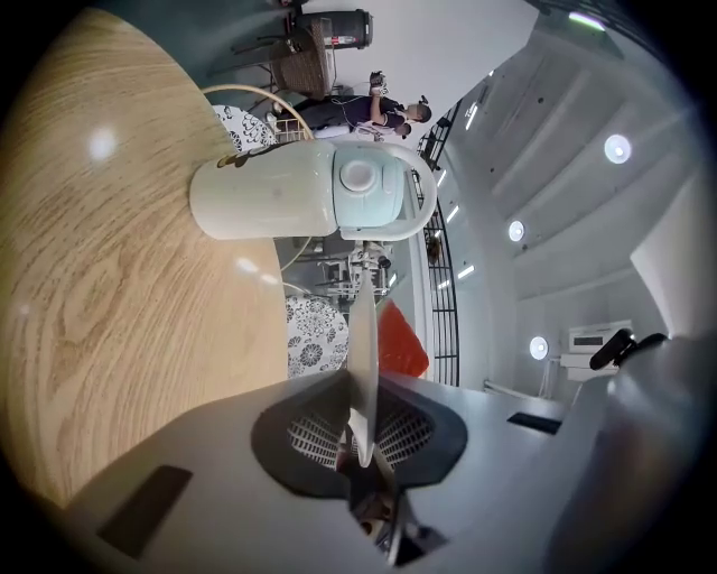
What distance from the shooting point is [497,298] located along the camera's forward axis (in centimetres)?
378.2

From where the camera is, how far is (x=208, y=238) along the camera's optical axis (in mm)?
133

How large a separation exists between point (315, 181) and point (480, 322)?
544.3 centimetres

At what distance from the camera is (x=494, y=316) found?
3825 millimetres

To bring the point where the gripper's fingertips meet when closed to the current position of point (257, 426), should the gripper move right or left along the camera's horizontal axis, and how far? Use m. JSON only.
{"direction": "left", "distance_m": 0.044}

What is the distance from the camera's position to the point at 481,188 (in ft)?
13.038

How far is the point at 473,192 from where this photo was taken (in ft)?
13.881

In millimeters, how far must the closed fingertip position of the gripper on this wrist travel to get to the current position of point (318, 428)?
50

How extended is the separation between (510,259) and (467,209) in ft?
6.763

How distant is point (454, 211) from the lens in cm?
494.0

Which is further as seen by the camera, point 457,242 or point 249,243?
point 457,242

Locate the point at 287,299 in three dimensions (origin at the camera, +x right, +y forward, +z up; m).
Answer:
(-0.240, 0.574, -0.044)

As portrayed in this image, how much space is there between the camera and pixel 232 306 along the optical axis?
0.174 metres

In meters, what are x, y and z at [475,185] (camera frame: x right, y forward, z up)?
(3.713, 4.115, 3.150)

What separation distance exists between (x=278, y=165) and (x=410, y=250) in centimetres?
474.3

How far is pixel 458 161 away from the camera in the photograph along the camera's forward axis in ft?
14.161

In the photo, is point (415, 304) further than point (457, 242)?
No

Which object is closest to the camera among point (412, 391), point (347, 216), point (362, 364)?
point (412, 391)

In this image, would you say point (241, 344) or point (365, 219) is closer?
point (365, 219)

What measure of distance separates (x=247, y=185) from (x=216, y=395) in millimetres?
206

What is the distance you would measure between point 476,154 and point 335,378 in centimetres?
663.3

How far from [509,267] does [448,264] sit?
1701 mm

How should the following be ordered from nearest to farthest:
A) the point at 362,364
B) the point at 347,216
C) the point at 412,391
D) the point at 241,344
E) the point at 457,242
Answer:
the point at 412,391
the point at 362,364
the point at 347,216
the point at 241,344
the point at 457,242

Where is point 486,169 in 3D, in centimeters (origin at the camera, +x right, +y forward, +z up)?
(388.3, 365.0, 347.9)

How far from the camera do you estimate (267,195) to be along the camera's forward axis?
103 millimetres

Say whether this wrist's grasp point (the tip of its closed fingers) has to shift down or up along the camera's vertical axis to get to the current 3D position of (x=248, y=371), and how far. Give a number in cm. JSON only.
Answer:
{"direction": "down", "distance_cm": 6.3}

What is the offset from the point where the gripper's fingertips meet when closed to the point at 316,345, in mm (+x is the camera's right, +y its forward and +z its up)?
(-165, 545, -183)
